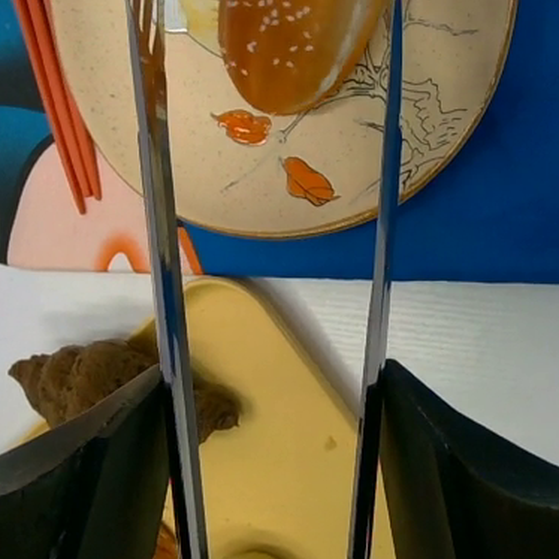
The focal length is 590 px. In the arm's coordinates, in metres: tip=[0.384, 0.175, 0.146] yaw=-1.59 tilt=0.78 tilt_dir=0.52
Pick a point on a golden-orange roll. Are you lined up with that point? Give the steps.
Golden-orange roll: pixel (302, 9)
Spot straight below the gripper: (408, 286)
Error right in the image ≈ -0.020 m
Error up in the image ≈ 0.099 m
Image right, in the arm's axes = (cos(yaw), sin(yaw)) = (cos(-1.59), sin(-1.59)) = (-0.019, -1.000)
Image up, in the arm's axes = (-sin(yaw), cos(yaw)) = (1.000, -0.019)
Move = error right · image right + error up · image up = -0.020 · (-0.019, -1.000) + 0.099 · (1.000, -0.019) = (0.099, 0.018) m
Target = tip + move = (0.384, 0.175) + (0.099, 0.018) = (0.483, 0.193) m
Distance to move = √(0.099² + 0.018²) = 0.101 m
Lined up (within 0.02 m)? 0.101 ≥ 0.02, so no
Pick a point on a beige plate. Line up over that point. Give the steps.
Beige plate: pixel (459, 99)
Spot straight below the gripper: (408, 286)
Error right in the image ≈ 0.023 m
Error up in the image ≈ 0.071 m
Image right, in the arm's axes = (cos(yaw), sin(yaw)) = (cos(-1.59), sin(-1.59)) = (-0.019, -1.000)
Image up, in the arm's axes = (-sin(yaw), cos(yaw)) = (1.000, -0.019)
Move = error right · image right + error up · image up = 0.023 · (-0.019, -1.000) + 0.071 · (1.000, -0.019) = (0.071, -0.024) m
Target = tip + move = (0.384, 0.175) + (0.071, -0.024) = (0.455, 0.151) m
Distance to move = √(0.071² + (-0.024)²) = 0.075 m
Lined up already (within 0.02 m)? 0.075 ≥ 0.02, so no
